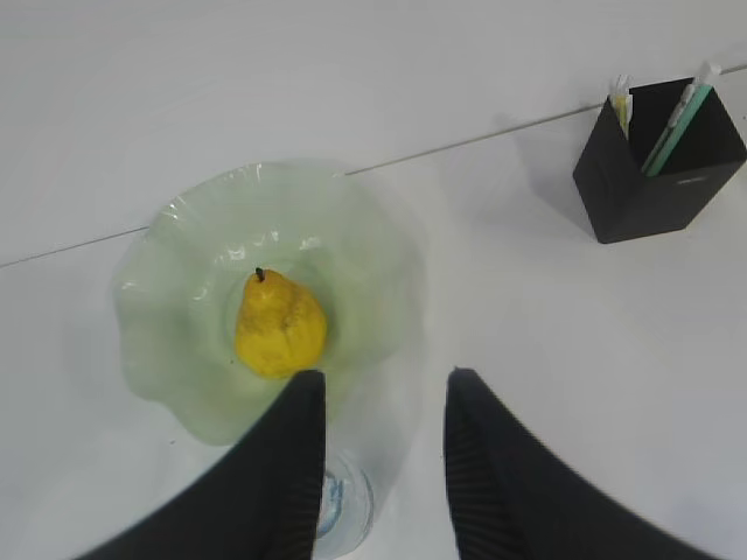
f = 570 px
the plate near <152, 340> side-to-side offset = Left: 16.7 cm
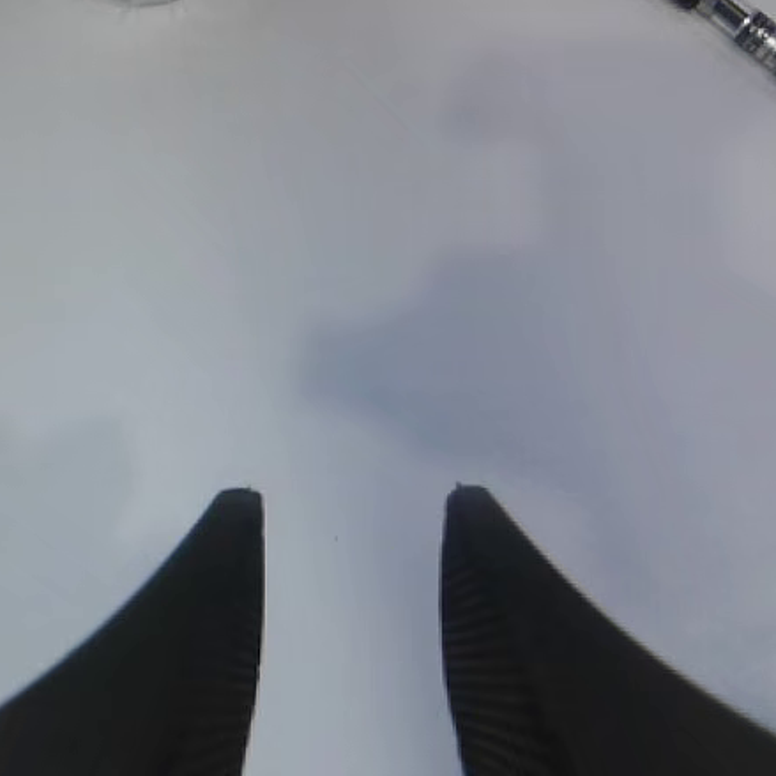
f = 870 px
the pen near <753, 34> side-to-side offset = Right: 13.5 cm
